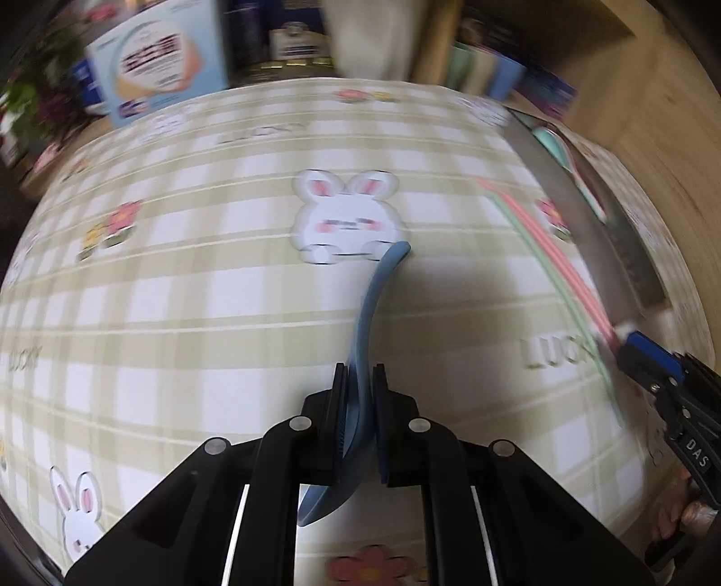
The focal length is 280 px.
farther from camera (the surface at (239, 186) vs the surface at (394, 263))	surface at (239, 186)
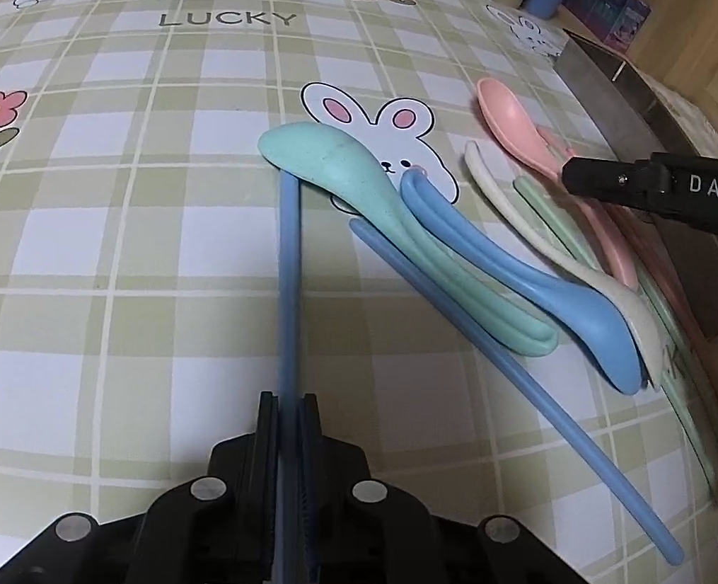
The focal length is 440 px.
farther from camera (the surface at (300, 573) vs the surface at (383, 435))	surface at (383, 435)
